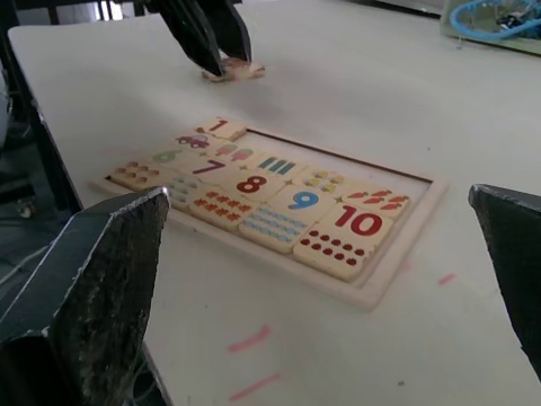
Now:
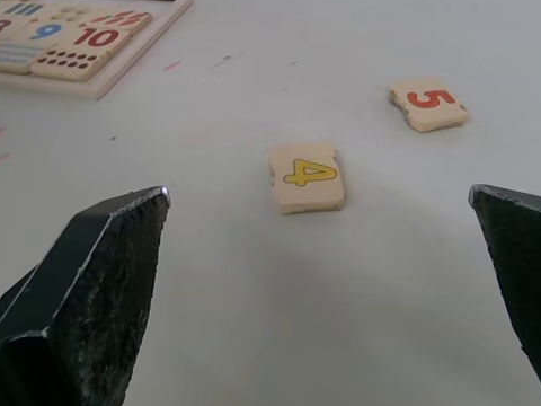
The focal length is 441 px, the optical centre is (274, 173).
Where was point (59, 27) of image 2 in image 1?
[315, 198]
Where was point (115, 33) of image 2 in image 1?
[378, 219]
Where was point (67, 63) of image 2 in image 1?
[333, 253]
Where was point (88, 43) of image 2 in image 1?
[351, 228]
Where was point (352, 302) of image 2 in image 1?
out of view
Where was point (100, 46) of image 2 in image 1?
[365, 236]
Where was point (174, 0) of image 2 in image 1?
[431, 183]
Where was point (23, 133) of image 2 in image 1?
[293, 343]
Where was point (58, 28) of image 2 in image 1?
[314, 199]
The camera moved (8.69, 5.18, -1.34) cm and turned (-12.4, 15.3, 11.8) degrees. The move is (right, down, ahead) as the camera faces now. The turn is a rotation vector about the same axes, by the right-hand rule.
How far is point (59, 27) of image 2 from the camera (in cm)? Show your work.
Same point in image 1: (315, 198)
Lens distortion: small
Without the rotation = (315, 198) rotated by (12.4, -15.3, -11.8) degrees = (191, 105)
Disparity in x = 191 - 59 = 132 px
Pixels from centre = 191 - 274 = -83 px
Depth = (focal length * move right - pixels from centre * move ahead) / disparity = (441 * 8.69 - (-83) * (-1.34)) / 132 = (3832.29 - 111.22) / 132 = 3721.07 / 132 = 28.2 cm
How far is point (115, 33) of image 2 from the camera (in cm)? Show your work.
Same point in image 1: (378, 219)
Lens distortion: small
Without the rotation = (378, 219) rotated by (12.4, -15.3, -11.8) degrees = (256, 114)
Disparity in x = 256 - 115 = 141 px
Pixels from centre = 256 - 274 = -18 px
Depth = (focal length * move right - pixels from centre * move ahead) / disparity = (441 * 8.69 - (-18) * (-1.34)) / 141 = (3832.29 - 24.12) / 141 = 3808.17 / 141 = 27.0 cm
